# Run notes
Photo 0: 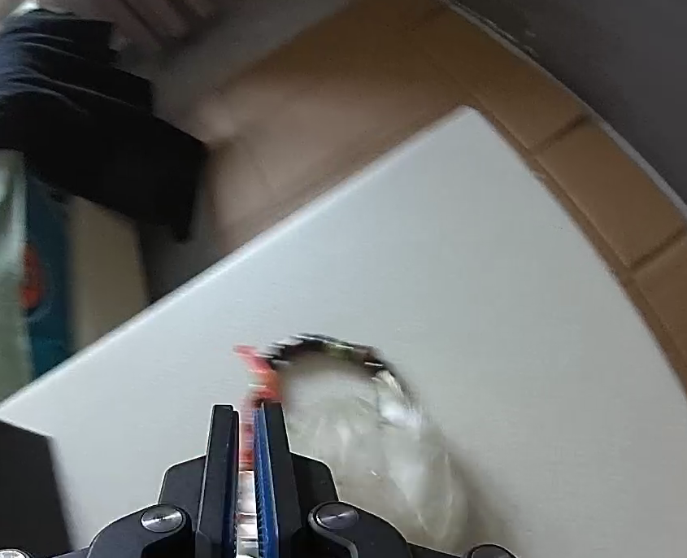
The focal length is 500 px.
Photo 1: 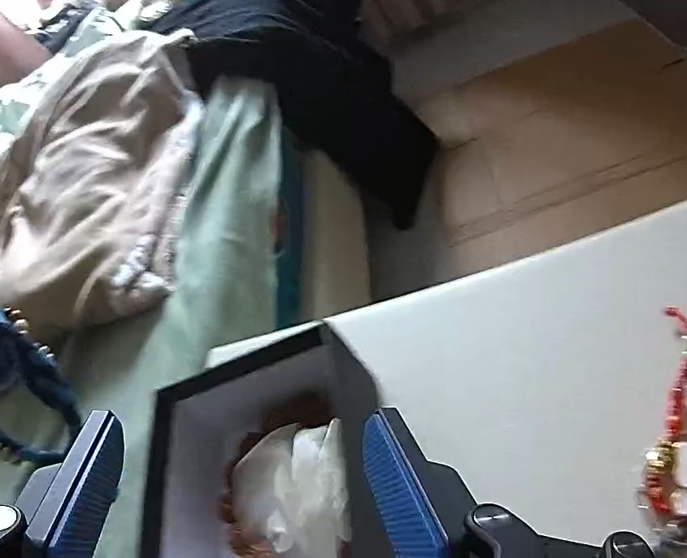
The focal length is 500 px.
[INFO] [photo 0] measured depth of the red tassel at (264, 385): 225 millimeters
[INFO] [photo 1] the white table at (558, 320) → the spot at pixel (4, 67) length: 1910 millimeters
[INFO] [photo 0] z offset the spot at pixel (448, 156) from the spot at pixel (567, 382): 67 millimeters
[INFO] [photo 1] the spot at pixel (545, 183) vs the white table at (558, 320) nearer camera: the white table at (558, 320)
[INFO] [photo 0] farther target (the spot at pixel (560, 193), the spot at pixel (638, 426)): the spot at pixel (560, 193)
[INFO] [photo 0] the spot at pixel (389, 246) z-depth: 236 millimeters
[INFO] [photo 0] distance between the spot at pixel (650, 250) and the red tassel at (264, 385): 606 millimeters
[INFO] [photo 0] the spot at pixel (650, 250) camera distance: 601 millimeters
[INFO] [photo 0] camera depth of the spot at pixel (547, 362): 183 millimeters
